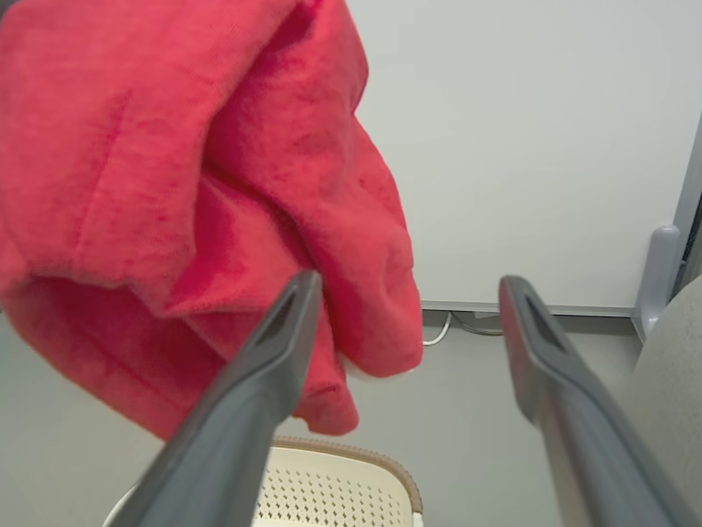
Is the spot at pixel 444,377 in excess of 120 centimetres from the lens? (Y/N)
N
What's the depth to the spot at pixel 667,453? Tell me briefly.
The camera is 35.5 centimetres from the spot at pixel 667,453.
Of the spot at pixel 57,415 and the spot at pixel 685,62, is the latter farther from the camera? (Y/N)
N
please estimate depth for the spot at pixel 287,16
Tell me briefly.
Around 11.1 centimetres.
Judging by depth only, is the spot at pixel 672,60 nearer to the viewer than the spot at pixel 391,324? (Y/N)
N
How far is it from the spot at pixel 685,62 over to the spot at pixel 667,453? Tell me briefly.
That's roughly 46.6 centimetres.
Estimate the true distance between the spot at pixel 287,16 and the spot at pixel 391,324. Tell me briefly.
Straight line: 9.1 centimetres.
